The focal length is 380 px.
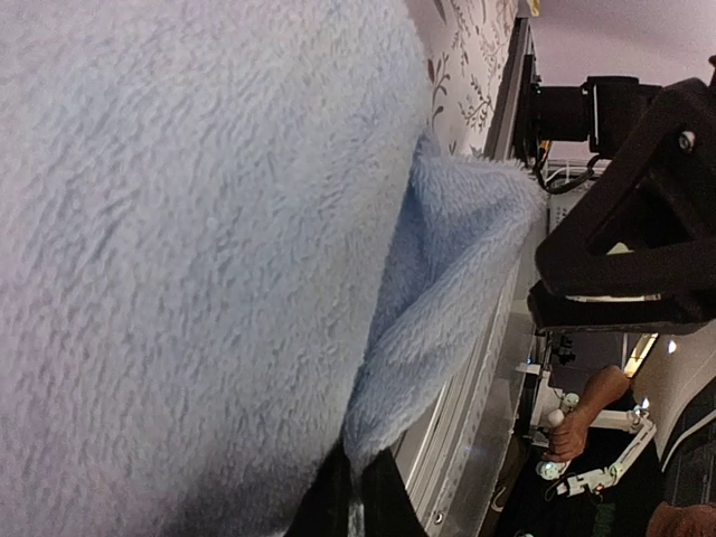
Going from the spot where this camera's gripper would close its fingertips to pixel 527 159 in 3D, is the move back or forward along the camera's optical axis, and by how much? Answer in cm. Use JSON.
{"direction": "forward", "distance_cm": 23.2}

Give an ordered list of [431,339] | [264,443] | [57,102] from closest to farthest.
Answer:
1. [57,102]
2. [264,443]
3. [431,339]

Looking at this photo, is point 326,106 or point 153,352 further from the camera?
point 326,106

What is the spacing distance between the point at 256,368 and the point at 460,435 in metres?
0.207

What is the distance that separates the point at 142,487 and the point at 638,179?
0.137 m

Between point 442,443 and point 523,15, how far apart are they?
475 mm

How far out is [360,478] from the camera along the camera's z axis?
3.16 inches

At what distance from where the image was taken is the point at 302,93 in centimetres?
6.3

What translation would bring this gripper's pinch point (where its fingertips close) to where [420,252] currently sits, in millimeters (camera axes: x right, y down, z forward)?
(19, -55, 19)

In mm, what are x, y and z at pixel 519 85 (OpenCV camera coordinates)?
(159, -171, 316)

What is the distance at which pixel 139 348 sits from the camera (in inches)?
1.70

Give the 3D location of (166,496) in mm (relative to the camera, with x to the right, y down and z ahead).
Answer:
(-29, 36, 46)

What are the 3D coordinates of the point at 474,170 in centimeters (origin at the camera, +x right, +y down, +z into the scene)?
(3.7, -2.9, 11.1)

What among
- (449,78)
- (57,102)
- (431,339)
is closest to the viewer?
(57,102)

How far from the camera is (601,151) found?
32.5 centimetres

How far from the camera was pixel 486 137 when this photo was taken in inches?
8.76

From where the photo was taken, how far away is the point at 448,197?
0.111m

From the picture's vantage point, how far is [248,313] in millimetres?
60

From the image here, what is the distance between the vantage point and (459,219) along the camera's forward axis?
109 mm

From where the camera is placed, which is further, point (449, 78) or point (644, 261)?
point (449, 78)

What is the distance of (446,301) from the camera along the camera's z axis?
0.102m

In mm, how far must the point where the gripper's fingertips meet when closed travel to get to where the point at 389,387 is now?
21

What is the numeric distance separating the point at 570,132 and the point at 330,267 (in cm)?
38.2

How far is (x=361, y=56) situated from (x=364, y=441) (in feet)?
0.294

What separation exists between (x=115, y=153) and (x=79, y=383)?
0.028 meters

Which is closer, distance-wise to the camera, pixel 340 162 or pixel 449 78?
pixel 340 162

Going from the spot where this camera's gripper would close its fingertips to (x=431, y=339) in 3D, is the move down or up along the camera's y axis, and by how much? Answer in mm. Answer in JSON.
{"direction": "up", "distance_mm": 31}
